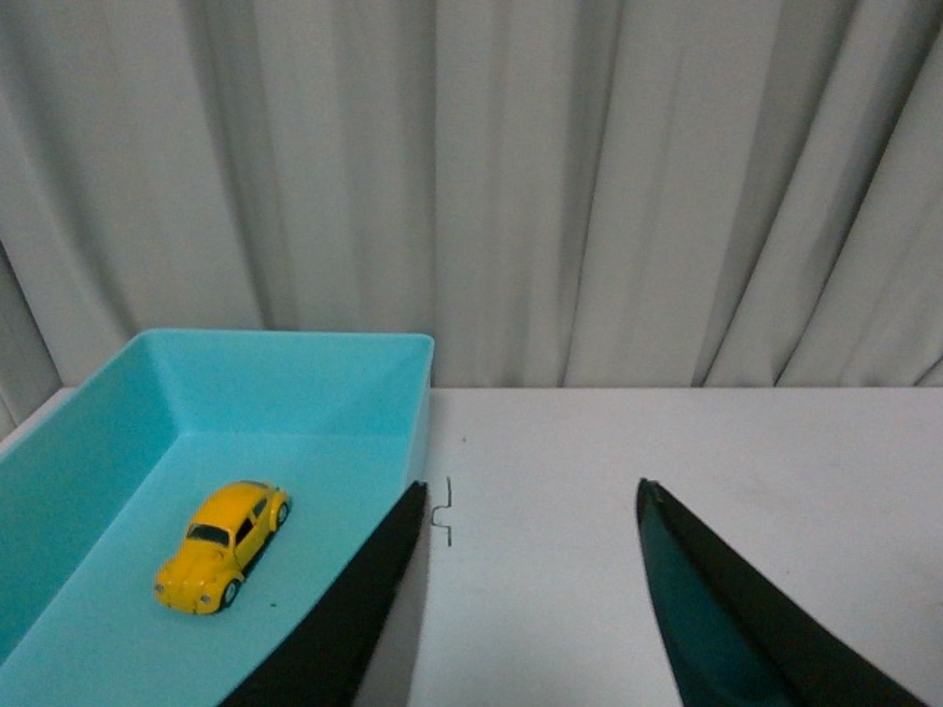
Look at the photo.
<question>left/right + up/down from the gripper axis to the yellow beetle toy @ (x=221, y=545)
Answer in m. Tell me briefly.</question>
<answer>It's 0.168 metres left and 0.219 metres down.</answer>
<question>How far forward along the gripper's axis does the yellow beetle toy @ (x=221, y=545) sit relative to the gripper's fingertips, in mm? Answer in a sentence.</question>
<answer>Along the tool axis, the yellow beetle toy @ (x=221, y=545) sits beyond the tool tip by 188 millimetres.</answer>
